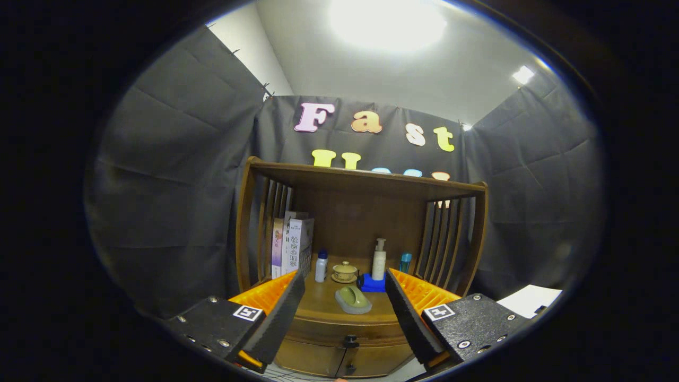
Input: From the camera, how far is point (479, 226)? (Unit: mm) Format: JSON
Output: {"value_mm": 301}
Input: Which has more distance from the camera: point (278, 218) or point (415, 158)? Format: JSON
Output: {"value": "point (415, 158)"}
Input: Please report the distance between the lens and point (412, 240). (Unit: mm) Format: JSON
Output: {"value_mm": 623}
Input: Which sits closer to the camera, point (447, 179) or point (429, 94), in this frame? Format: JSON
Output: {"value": "point (447, 179)"}
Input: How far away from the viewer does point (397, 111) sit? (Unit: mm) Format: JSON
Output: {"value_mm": 1194}
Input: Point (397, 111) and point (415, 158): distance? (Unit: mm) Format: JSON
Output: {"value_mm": 499}
